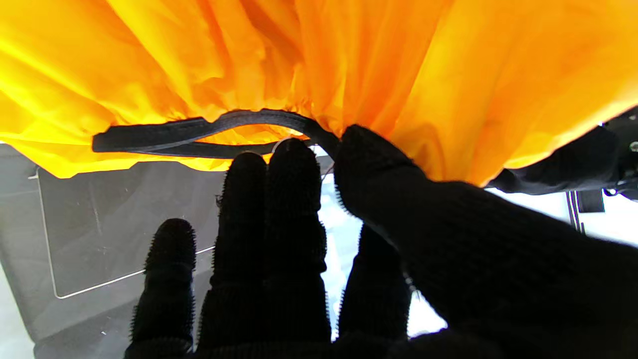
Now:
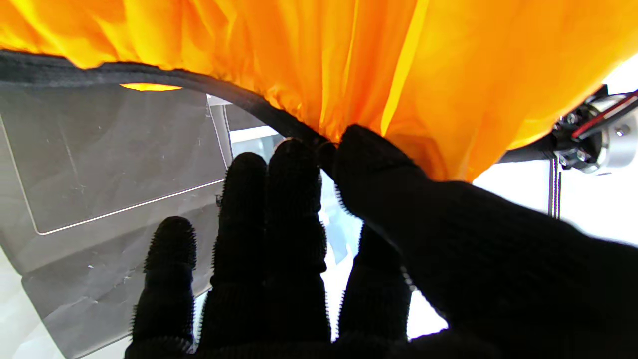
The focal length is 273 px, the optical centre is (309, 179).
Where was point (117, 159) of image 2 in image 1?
[140, 220]
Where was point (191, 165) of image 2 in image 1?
[208, 224]
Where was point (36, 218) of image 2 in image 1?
[56, 281]
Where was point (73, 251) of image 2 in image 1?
[88, 316]
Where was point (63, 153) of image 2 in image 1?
[90, 216]
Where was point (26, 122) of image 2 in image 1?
[60, 187]
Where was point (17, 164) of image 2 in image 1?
[47, 227]
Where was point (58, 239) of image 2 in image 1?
[75, 302]
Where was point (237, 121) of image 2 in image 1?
hidden
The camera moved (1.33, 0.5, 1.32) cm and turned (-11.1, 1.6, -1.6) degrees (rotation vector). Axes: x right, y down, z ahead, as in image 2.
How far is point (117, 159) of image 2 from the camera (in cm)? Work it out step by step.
In image 1: (140, 220)
Lens distortion: small
With the camera's turn undone = (140, 220) rotated by (11.1, -1.6, 1.6) degrees = (130, 162)
Parallax in x = 130 - 117 = 13 px
Pixels from centre = 130 - 309 = -179 px
Depth = (focal length · move right - pixels from centre · move ahead) / parallax = (273 · 1.33 - (-179) · 1.32) / 13 = (363.09 - (-236.28)) / 13 = 599.37 / 13 = 46.1 cm
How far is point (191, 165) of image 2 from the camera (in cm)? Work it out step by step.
In image 1: (208, 224)
Lens distortion: small
With the camera's turn undone = (208, 224) rotated by (11.1, -1.6, 1.6) degrees = (200, 168)
Parallax in x = 200 - 191 = 9 px, too small to triangulate
Estimated depth ≈ 53.7 cm
